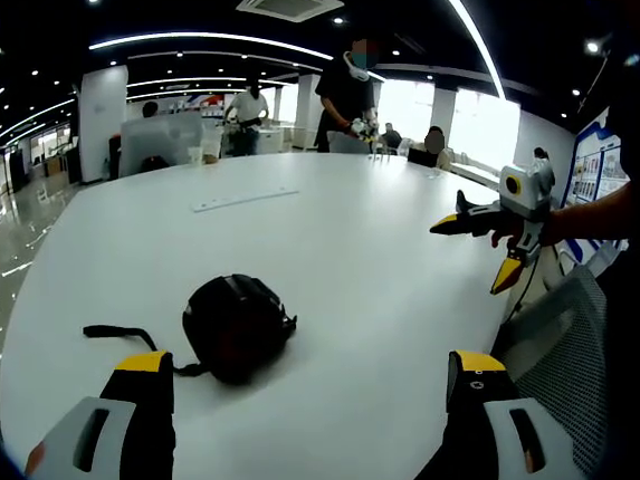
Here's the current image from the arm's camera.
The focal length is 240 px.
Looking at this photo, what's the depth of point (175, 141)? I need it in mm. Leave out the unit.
916
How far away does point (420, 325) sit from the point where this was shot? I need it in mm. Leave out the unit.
267
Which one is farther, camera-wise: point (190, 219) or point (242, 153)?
point (242, 153)
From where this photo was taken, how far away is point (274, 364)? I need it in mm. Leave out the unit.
205
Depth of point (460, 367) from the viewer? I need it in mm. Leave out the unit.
79
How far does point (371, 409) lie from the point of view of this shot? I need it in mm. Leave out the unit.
171
